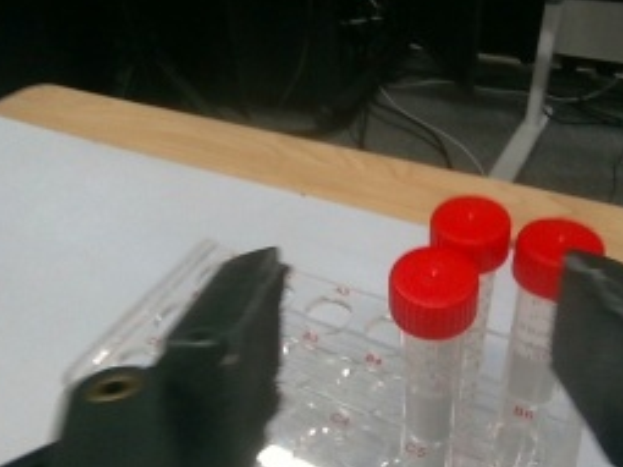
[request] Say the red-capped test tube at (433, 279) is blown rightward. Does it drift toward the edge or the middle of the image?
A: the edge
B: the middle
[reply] A: the edge
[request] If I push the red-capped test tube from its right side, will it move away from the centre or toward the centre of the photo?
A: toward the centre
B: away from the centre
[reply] A: toward the centre
